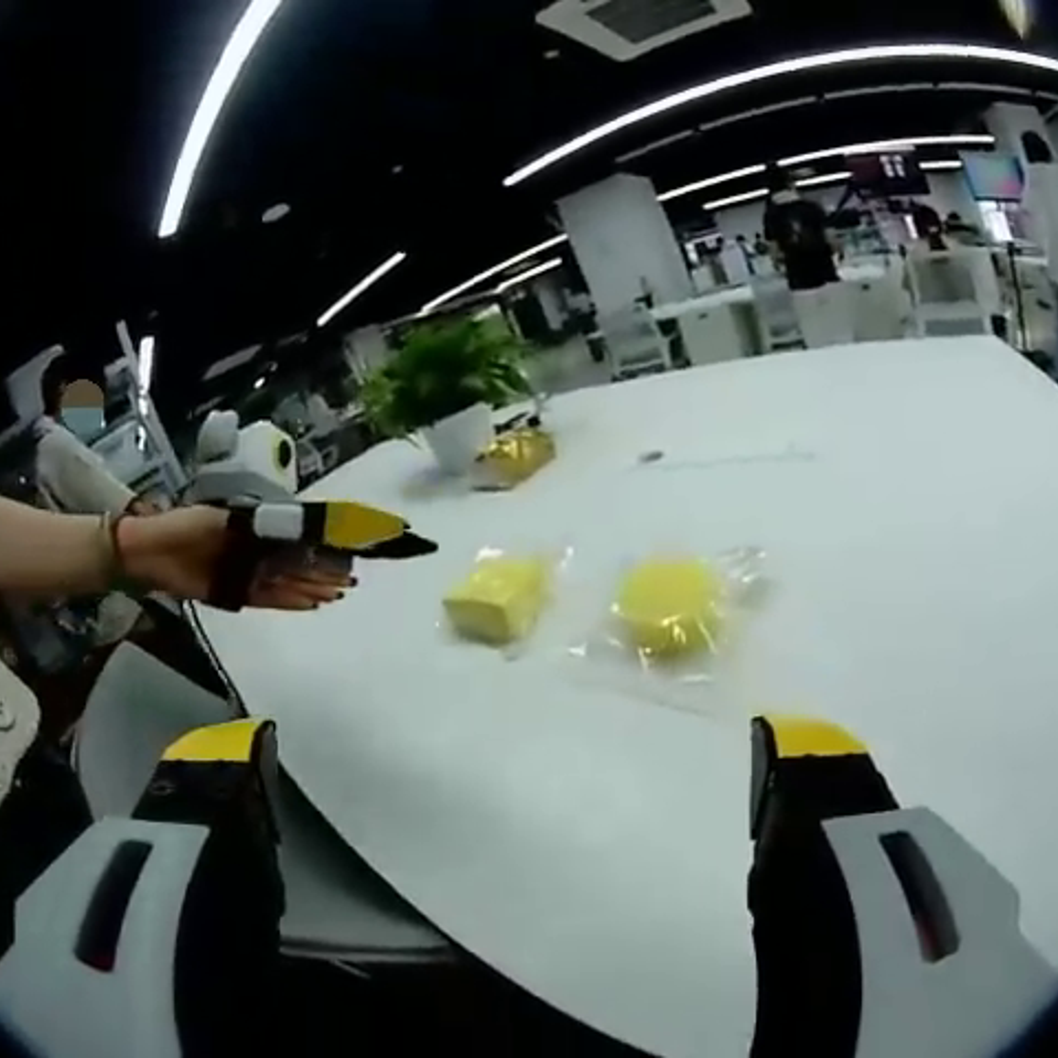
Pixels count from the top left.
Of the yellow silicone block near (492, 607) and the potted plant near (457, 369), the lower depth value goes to the yellow silicone block.
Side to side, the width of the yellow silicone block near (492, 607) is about ninety-five millimetres.
